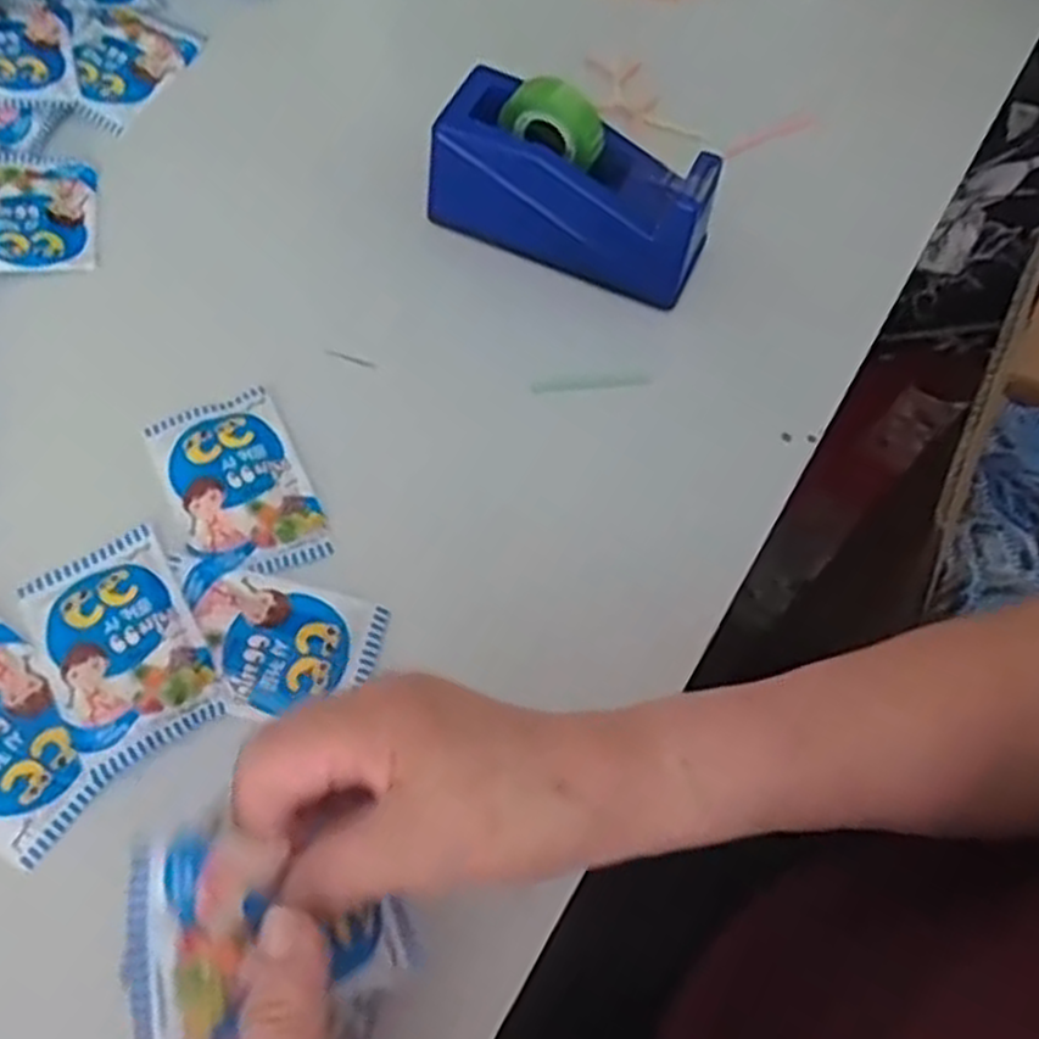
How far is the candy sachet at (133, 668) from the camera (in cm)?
41.3
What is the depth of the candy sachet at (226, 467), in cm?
45.9
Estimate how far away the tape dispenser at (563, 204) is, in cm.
51.7
